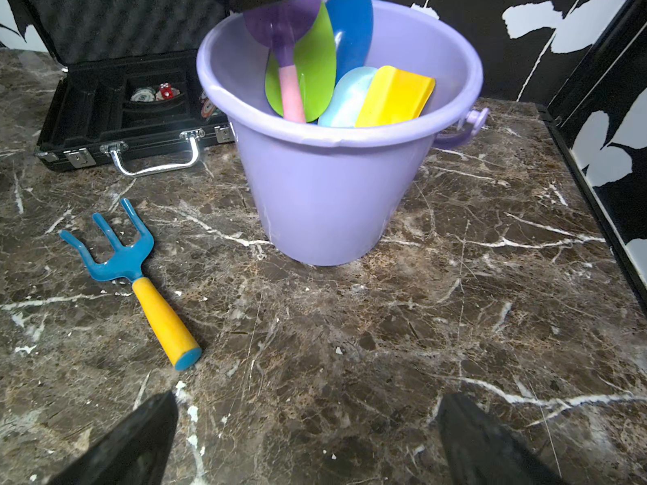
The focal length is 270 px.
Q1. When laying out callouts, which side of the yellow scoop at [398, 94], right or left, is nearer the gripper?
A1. Left

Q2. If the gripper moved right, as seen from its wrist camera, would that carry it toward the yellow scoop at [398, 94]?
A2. Yes

